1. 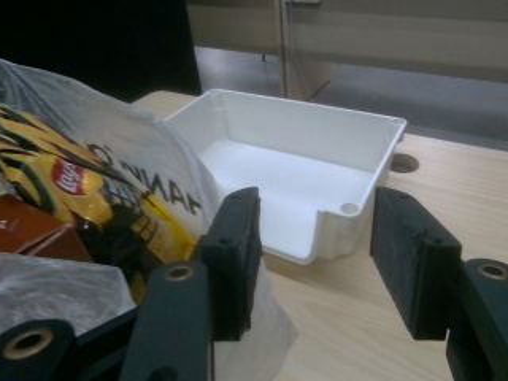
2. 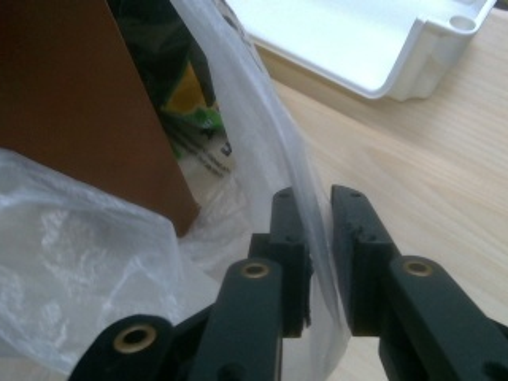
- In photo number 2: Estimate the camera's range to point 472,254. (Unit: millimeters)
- Close to 210 mm.
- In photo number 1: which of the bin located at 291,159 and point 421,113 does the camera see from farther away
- Point 421,113 lies farther out.
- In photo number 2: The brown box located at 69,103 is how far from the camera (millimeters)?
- Close to 104 mm.
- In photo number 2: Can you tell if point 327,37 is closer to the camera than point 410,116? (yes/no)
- no
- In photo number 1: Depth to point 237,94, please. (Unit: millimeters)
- Depth: 514 mm.
